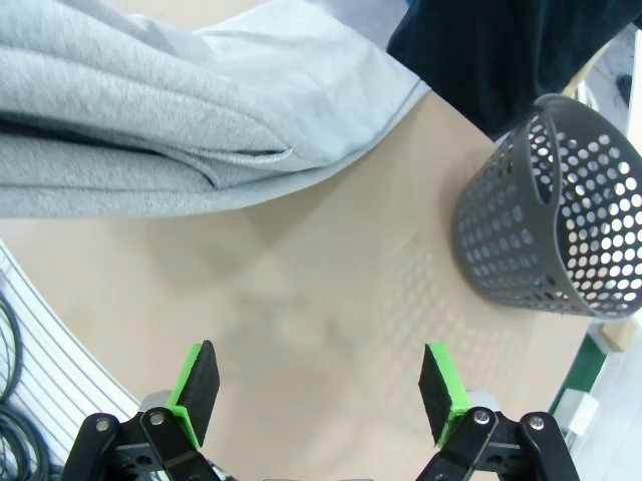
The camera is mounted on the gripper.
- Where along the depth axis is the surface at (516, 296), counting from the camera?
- approximately 354mm
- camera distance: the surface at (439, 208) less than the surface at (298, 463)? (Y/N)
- N
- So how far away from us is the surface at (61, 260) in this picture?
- approximately 371mm
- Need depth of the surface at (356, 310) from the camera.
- approximately 417mm
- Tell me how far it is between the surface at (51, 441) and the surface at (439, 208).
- approximately 741mm
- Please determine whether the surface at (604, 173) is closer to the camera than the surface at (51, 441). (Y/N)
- Y
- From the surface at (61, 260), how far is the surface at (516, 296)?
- approximately 537mm
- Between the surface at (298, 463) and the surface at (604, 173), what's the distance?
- approximately 495mm
